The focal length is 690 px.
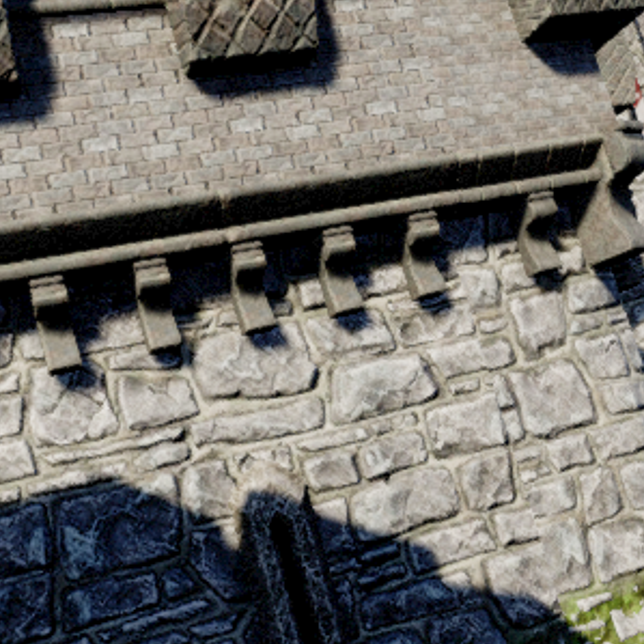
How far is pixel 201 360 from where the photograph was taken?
6.86m

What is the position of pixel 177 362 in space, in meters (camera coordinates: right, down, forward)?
(-1.45, 0.42, 6.76)

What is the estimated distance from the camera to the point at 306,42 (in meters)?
7.44

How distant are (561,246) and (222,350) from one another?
433 cm

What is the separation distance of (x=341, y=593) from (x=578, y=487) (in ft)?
9.91

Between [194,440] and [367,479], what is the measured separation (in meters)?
1.85

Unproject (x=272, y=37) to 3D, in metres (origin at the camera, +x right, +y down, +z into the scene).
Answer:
(-0.56, -2.73, 7.26)

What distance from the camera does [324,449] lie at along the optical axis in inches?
280

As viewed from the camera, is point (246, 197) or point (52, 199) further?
point (246, 197)

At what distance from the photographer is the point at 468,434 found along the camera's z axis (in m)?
7.80

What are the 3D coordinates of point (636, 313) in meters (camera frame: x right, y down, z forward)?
(5.85, -0.01, 15.03)

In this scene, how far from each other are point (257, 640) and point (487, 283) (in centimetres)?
470

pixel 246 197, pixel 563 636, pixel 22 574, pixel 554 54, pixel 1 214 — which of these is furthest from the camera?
pixel 554 54

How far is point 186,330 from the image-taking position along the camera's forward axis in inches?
271

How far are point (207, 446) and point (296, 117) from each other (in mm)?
3479

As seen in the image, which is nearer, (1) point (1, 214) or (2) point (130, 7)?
(1) point (1, 214)

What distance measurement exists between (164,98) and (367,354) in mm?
3310

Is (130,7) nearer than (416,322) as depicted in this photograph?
Yes

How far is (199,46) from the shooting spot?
6925 mm

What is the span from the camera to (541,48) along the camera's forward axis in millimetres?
9087

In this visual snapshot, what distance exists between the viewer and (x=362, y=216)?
7551mm

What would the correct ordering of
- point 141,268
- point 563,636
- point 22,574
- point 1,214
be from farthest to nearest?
point 563,636 > point 141,268 > point 1,214 > point 22,574

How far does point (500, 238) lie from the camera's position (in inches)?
342
